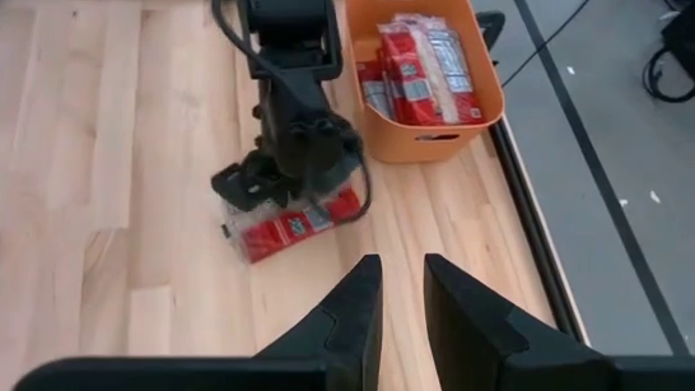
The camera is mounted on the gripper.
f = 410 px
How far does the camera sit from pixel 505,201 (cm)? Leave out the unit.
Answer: 61.4
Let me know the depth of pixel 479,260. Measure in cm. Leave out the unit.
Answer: 56.8
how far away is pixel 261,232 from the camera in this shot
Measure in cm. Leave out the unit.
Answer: 54.3
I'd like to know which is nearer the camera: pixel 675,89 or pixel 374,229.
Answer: pixel 374,229
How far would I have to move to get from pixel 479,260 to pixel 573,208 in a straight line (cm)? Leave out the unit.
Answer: 137.1
